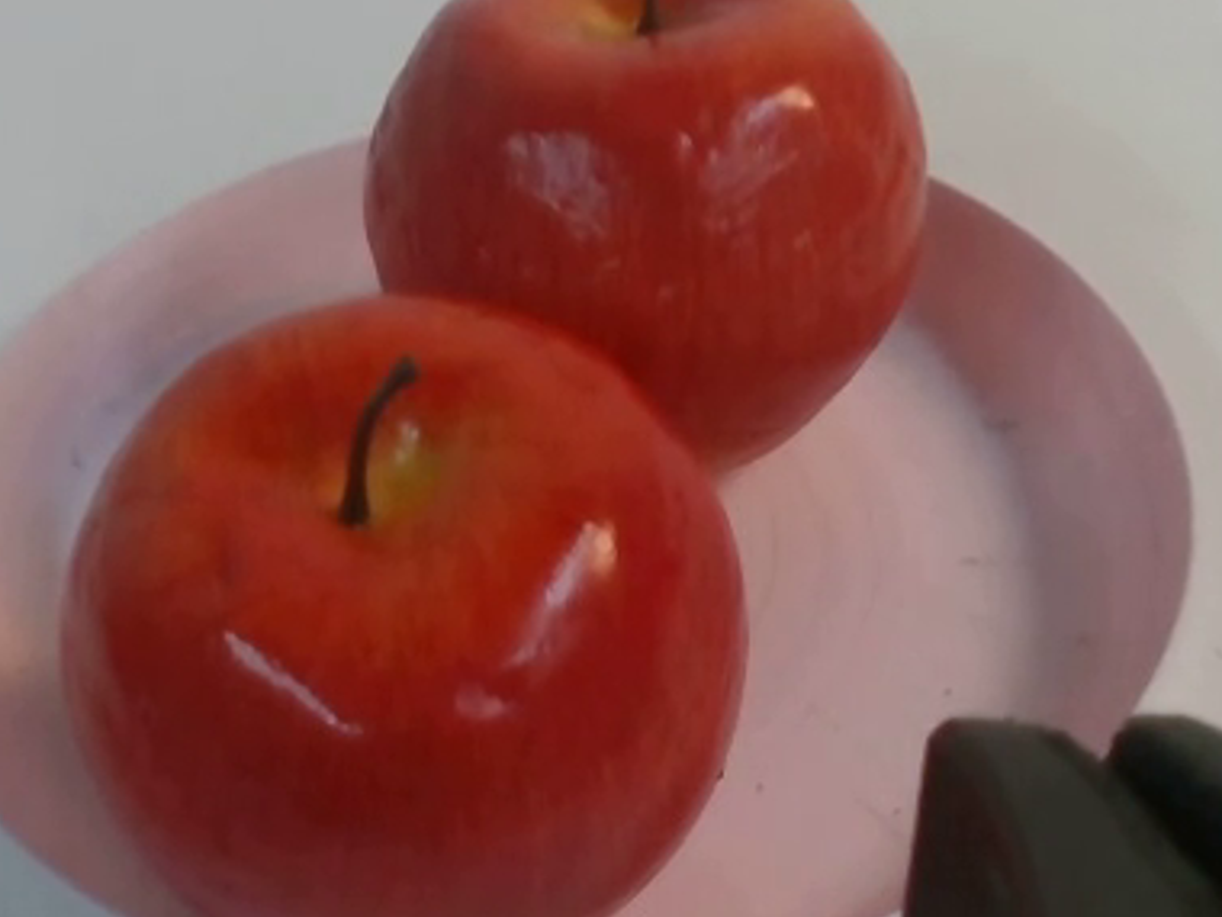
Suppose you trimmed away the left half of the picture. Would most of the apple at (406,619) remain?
No
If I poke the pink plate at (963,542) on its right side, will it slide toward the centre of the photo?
Yes
